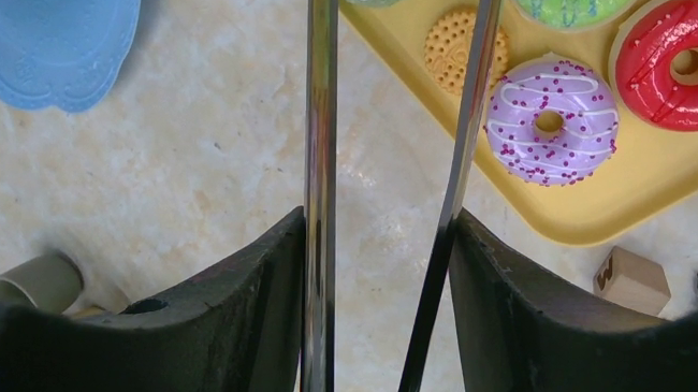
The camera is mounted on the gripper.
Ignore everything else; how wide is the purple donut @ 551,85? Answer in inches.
2.5 inches.
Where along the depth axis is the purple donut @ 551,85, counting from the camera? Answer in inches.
9.0 inches.
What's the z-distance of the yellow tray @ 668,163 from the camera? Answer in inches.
9.9 inches.
